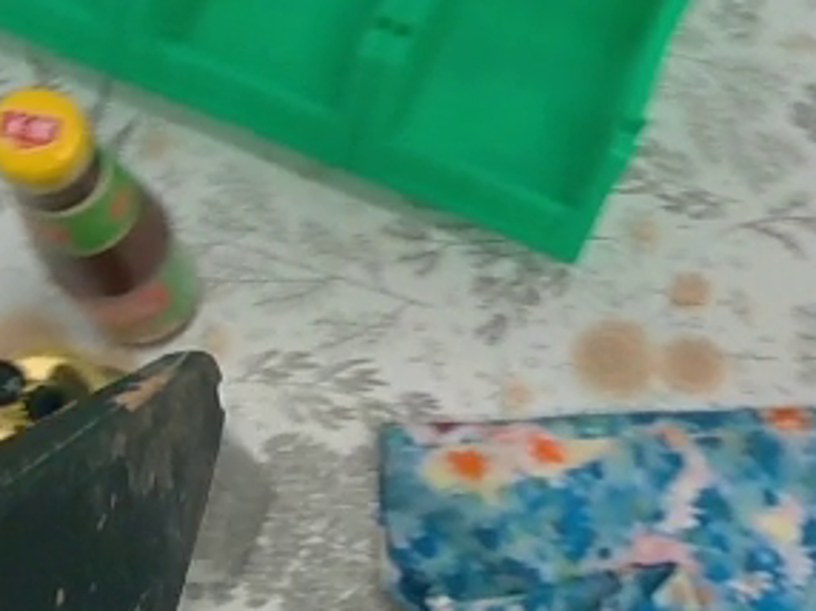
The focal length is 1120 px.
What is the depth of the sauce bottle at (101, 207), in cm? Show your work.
Actual size ≈ 4.3 cm
Edge pixels: (38, 250), (138, 183)
Size in pixels = √((138 - 38)² + (250 - 183)²) = 120 px
Depth = focal length · actual size / size in pixels = 1120 · 4.3 / 120 = 40.1 cm
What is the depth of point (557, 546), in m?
0.512
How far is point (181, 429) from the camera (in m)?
0.137
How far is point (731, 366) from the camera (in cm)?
56.6
